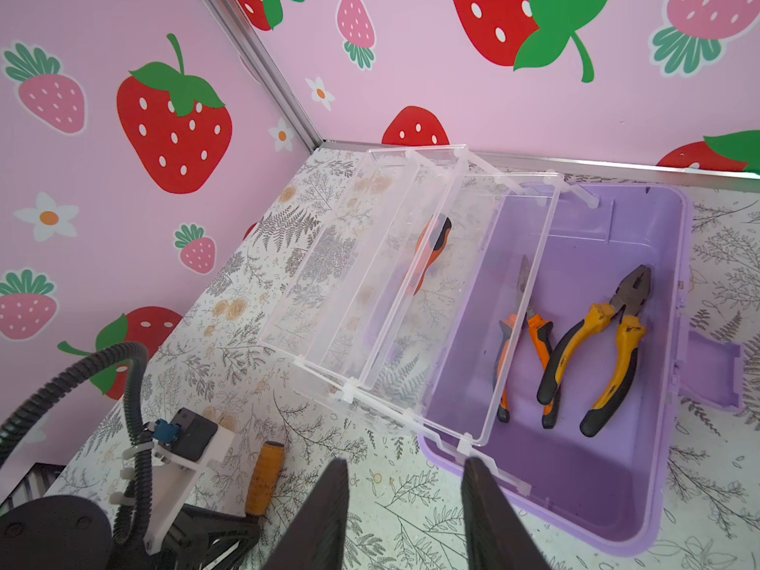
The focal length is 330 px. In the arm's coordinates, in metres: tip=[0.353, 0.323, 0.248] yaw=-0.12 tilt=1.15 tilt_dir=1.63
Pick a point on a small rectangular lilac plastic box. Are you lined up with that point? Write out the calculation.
Small rectangular lilac plastic box: pixel (603, 493)
Where the gripper would land if lowered straight down: (506, 527)
Offset right in the picture: about 0.077 m
Offset up in the picture: about 0.018 m
Picture right, in the arm's axes = (cos(yaw), sin(yaw)) = (cos(-0.12), sin(-0.12)) = (0.993, -0.120)
Picture up, in the arm's axes = (-sin(yaw), cos(yaw)) = (0.120, 0.993)
Move = offset right * picture right + offset up * picture up = 0.077 * (0.993, -0.120) + 0.018 * (0.120, 0.993) = (0.079, 0.009) m
Target = tip + move = (0.353, 0.323) + (0.079, 0.009) = (0.432, 0.332) m
Distance to move = sqrt(0.079^2 + 0.009^2) = 0.080 m
Lined up (within 0.02 m)? 0.080 >= 0.02, so no
